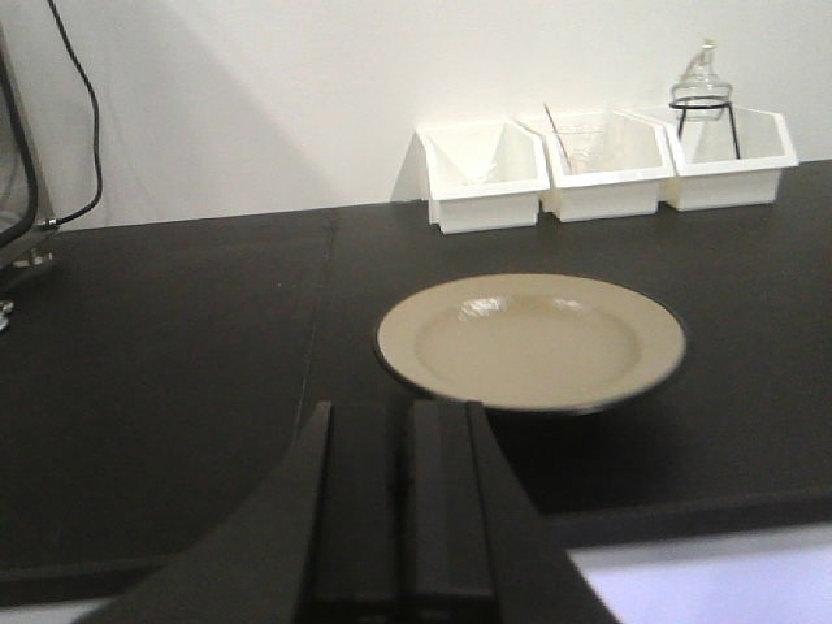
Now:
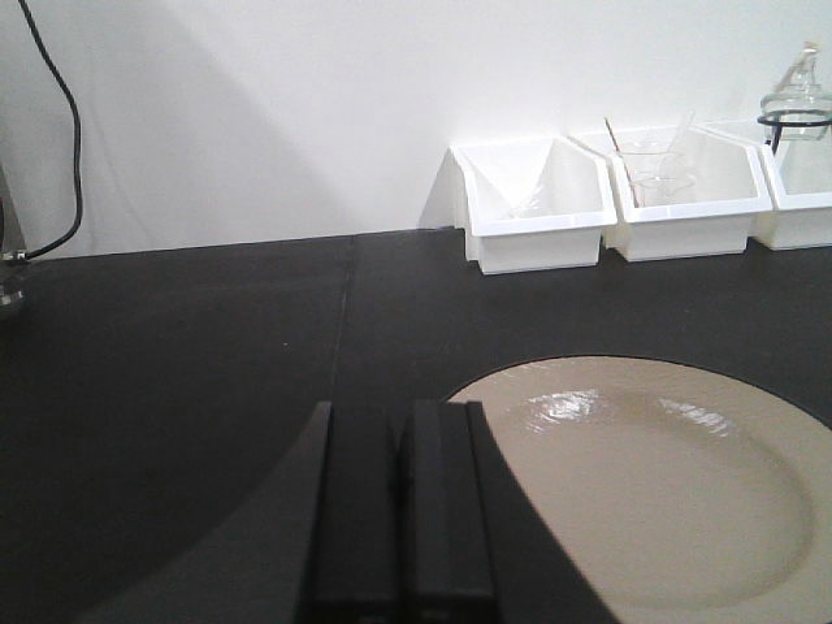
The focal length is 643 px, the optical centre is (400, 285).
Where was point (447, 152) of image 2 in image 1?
[414, 135]
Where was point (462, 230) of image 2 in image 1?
[427, 201]
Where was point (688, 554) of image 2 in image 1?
[554, 379]
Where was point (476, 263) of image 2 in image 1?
[437, 225]
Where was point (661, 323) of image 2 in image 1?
[577, 262]
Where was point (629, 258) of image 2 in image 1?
[562, 218]
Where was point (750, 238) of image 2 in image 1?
[662, 202]
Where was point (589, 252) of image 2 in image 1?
[529, 214]
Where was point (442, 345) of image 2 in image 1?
[406, 281]
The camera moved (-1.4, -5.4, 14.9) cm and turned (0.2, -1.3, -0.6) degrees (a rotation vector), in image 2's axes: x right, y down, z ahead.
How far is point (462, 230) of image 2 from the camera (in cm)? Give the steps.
In image 1: (427, 201)
Lens distortion: small
Corrected for the turn = (427, 201) rotated by (-0.2, 1.3, 0.6) degrees = (442, 204)
Shift in y = 204 − 230 = -26 px
Pixels from centre = 204 − 285 = -81 px
Depth = (focal length × move down − pixels from centre × move ahead) / shift = (643 × (-5.4) − (-81) × 14.9) / (-26) = (-3472.2 − (-1206.9)) / (-26) = -2265.3 / (-26) = 87.1 cm
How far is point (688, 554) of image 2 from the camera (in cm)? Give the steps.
In image 1: (554, 379)
Lens distortion: small
Corrected for the turn = (554, 379) rotated by (-0.2, 1.3, 0.6) degrees = (569, 384)
Shift in y = 384 − 554 = -170 px
Pixels from centre = 384 − 285 = 99 px
Depth = (focal length × move down − pixels from centre × move ahead) / shift = (643 × (-5.4) − 99 × 14.9) / (-170) = (-3472.2 − 1475.1) / (-170) = -4947.3 / (-170) = 29.1 cm
